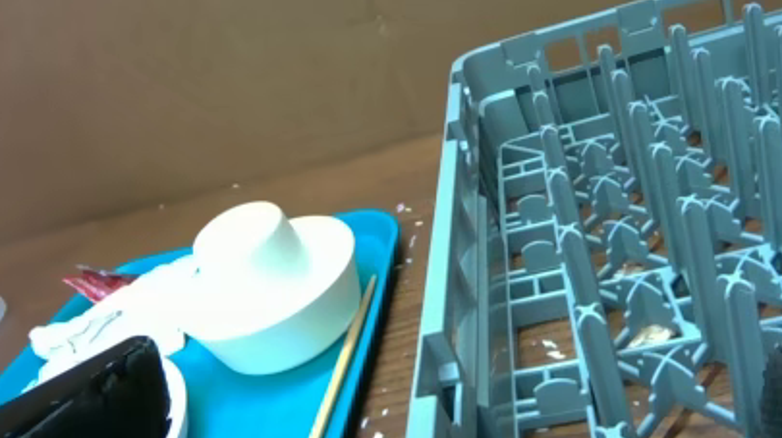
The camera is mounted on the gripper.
1. For alignment with the upturned bowl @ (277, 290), would you move the gripper left or right?
Left, I think.
2. For alignment with the stick, would you move the gripper left or right?
Left, I think.
3. Compute the distance along the gripper's forward axis from the finger tips to the upturned bowl. A rough figure will do.
Roughly 23 centimeters.
